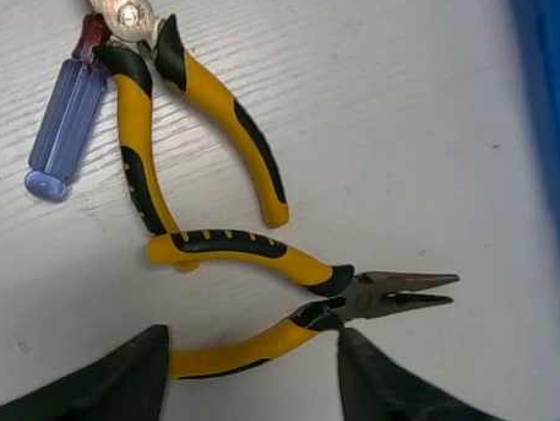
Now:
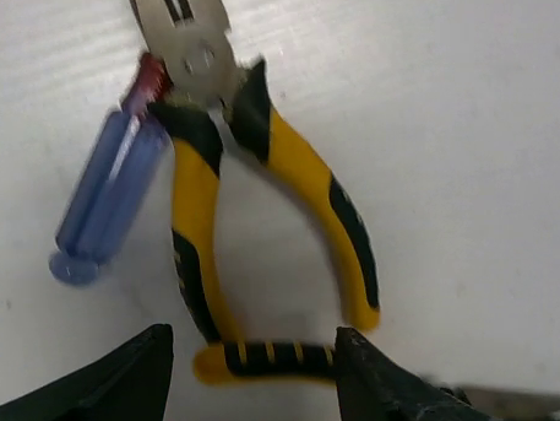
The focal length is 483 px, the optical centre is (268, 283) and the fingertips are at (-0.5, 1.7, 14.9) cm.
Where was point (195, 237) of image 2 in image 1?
[139, 149]
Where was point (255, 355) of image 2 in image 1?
[195, 236]
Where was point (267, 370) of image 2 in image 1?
[205, 246]
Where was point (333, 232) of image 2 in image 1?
[242, 141]
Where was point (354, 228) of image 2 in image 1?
[257, 138]
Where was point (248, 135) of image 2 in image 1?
[169, 70]
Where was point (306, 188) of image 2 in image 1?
[217, 109]
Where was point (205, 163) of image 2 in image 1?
[140, 90]
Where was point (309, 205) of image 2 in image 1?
[220, 122]
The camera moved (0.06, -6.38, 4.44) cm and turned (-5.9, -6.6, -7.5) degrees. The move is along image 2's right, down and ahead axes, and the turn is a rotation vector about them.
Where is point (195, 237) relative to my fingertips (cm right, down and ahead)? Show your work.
Same point in image 1: (139, 149)
Lens distortion: small
Corrected for the turn = (139, 149) rotated by (5.9, 6.6, 7.5) degrees = (215, 85)
Shift in y = 85 − 237 = -152 px
Pixels from centre = 85 − 283 = -198 px
Depth = (focal length × move down − pixels from centre × move ahead) ÷ shift = (483 × (-6.38) − (-198) × 4.44) ÷ (-152) = (-3081.54 − (-879.12)) ÷ (-152) = -2202.42 ÷ (-152) = 14.5 cm
Right of the camera = (x − centre x) × depth ÷ focal length = (195 − 268) × 14.5 ÷ 483 = -2.2 cm
Down from the camera = (y − centre y) × depth ÷ focal length = (237 − 283) × 14.5 ÷ 483 = -1.4 cm
Offset = (right, down, depth) − fingertips = (-2.2, -1.4, 14.5) − (-0.5, 1.7, 14.9) = (-1.7, -3.1, -0.4) cm
Would closing now pinch that exact spot? no
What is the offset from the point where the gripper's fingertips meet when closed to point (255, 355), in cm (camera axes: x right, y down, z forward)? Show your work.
Same point in image 1: (195, 236)
Lens distortion: small
Corrected for the turn = (195, 236) rotated by (5.9, 6.6, 7.5) degrees = (260, 180)
Shift in y = 180 − 355 = -175 px
Pixels from centre = 180 − 283 = -103 px
Depth = (focal length × move down − pixels from centre × move ahead) ÷ shift = (483 × (-6.38) − (-103) × 4.44) ÷ (-175) = (-3081.54 − (-457.32)) ÷ (-175) = -2624.22 ÷ (-175) = 15.0 cm
Right of the camera = (x − centre x) × depth ÷ focal length = (255 − 268) × 15.0 ÷ 483 = -0.4 cm
Down from the camera = (y − centre y) × depth ÷ focal length = (355 − 283) × 15.0 ÷ 483 = 2.2 cm
Offset = (right, down, depth) − fingertips = (-0.4, 2.2, 15.0) − (-0.5, 1.7, 14.9) = (0.1, 0.5, 0.1) cm
Would closing now pinch that exact spot? yes
